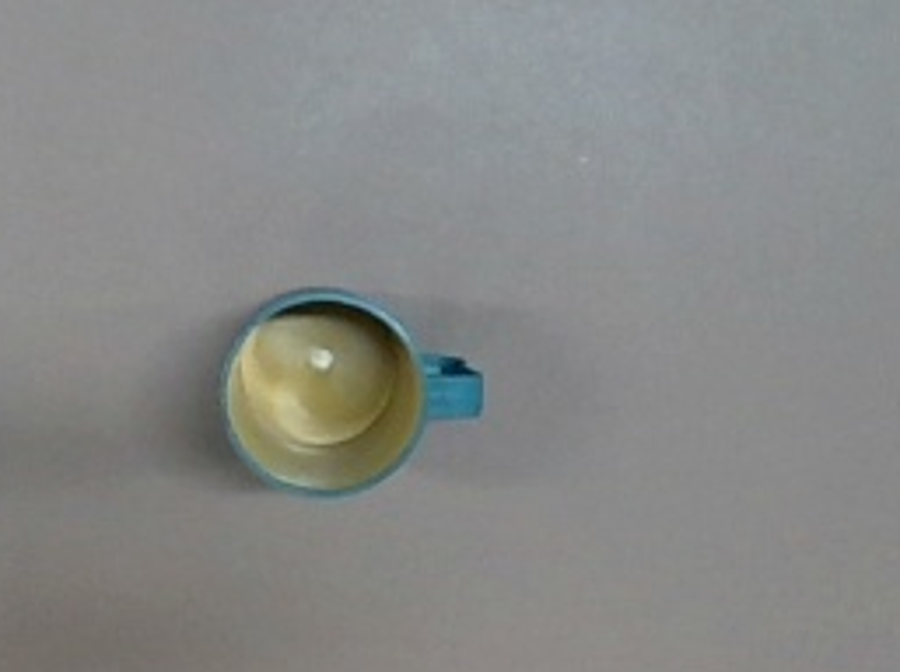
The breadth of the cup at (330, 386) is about 3.7 inches.
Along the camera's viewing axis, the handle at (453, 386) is 23.1 inches out.
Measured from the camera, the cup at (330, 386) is 24.2 inches away.
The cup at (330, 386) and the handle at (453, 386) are 2.3 inches apart.
